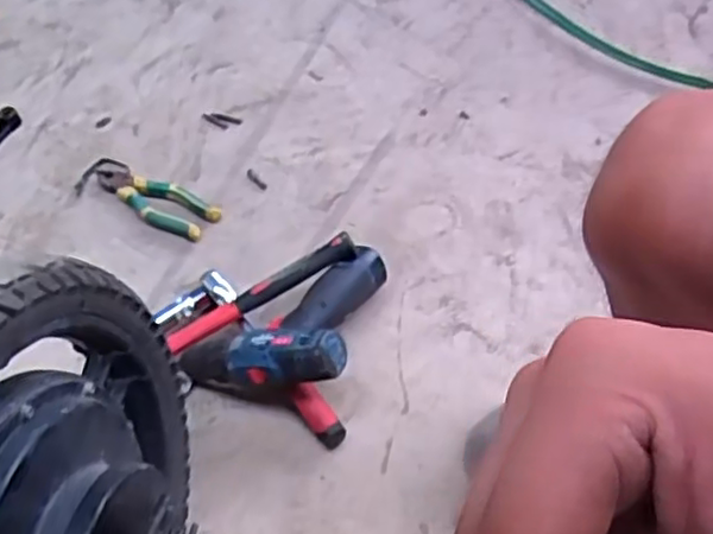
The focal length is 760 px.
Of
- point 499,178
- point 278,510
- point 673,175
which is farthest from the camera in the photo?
point 499,178

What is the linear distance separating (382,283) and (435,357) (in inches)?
3.93

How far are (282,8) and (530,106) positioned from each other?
43.7cm

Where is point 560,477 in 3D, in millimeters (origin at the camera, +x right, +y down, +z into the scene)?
(35, 36, 131)

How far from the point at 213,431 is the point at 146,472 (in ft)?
0.848

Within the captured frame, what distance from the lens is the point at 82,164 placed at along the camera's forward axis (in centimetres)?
101.2

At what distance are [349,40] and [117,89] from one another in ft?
1.138

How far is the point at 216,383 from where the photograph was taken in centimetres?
77.6

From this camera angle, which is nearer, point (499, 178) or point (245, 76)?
point (499, 178)

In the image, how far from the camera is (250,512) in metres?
0.697

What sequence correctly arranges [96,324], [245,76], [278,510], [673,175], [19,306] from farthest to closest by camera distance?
[245,76]
[278,510]
[96,324]
[19,306]
[673,175]

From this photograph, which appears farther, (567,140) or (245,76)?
(245,76)

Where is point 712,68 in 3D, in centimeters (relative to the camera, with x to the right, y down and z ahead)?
(47.3, -26.5, 101.1)

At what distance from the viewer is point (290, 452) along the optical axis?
2.370 feet

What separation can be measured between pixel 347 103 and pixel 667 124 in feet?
2.473

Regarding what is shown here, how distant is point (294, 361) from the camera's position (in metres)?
0.688

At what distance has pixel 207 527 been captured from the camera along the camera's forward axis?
0.691 m

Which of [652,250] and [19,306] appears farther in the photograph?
[19,306]

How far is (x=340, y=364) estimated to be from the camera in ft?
2.254

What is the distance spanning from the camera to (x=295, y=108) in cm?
104.4

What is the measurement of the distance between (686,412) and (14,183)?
1.019 meters

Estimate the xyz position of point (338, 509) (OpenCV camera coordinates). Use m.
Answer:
(-0.017, 0.218, 0.683)

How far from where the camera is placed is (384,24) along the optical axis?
1.148 m
